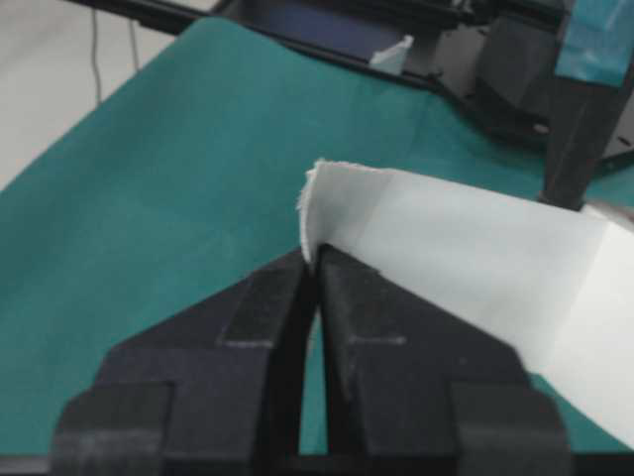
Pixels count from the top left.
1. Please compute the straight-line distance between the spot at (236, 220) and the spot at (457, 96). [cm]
Roughly 24.9 cm
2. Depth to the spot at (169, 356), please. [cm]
Roughly 7.8 cm
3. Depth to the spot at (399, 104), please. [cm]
Roughly 54.9 cm
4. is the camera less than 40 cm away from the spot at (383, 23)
Nope
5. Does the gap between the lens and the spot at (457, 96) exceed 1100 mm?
Nope
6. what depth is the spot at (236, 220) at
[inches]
Roughly 16.4 in
